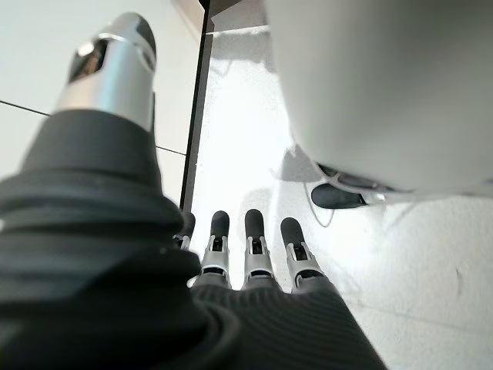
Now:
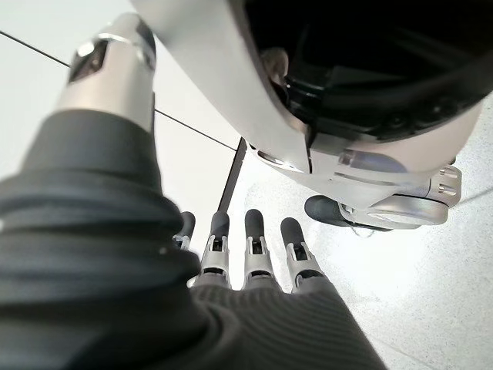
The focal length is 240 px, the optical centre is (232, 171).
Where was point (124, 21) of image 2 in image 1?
on the gripper
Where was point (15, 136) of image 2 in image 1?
out of view
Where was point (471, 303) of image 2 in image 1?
[409, 251]
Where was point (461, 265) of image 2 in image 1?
[394, 220]
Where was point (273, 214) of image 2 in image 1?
[232, 209]
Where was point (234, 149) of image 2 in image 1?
[184, 154]
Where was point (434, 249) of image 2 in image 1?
[370, 210]
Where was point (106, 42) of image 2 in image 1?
on the gripper
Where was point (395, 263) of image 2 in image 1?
[342, 230]
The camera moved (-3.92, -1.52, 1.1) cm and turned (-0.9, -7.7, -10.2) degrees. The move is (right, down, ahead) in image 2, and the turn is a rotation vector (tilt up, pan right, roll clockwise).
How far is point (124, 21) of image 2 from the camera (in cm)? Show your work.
In image 1: it moves with the camera, so can't triangulate
Estimated depth ≈ 8.0 cm
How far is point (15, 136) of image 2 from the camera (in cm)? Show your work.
In image 1: out of view, so can't triangulate
Estimated depth ≈ 25.8 cm
